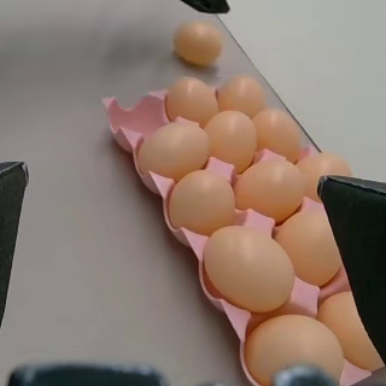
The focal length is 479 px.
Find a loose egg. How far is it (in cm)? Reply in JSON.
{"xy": [198, 42], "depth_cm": 45.5}
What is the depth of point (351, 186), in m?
0.090
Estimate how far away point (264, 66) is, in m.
0.509
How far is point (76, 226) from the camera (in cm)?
29.7
